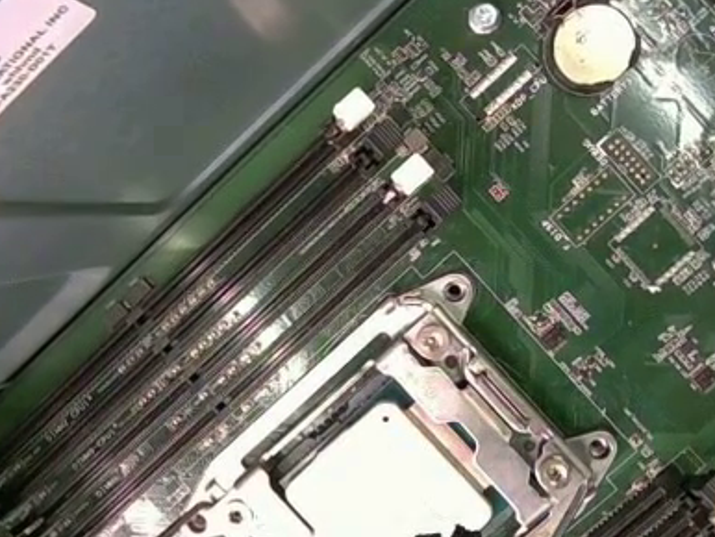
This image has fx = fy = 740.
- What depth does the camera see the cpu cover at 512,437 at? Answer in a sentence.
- From the viewpoint of this photo, the cpu cover at 512,437 is 0.187 m away.
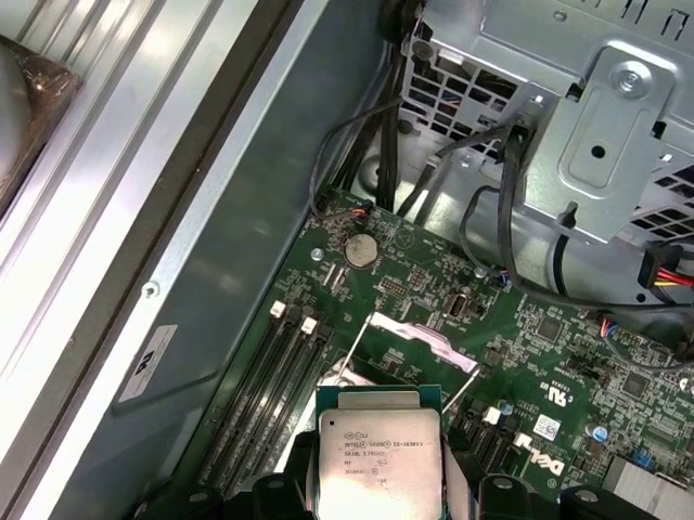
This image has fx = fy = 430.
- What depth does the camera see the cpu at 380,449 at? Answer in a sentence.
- From the viewpoint of this photo, the cpu at 380,449 is 0.148 m away.
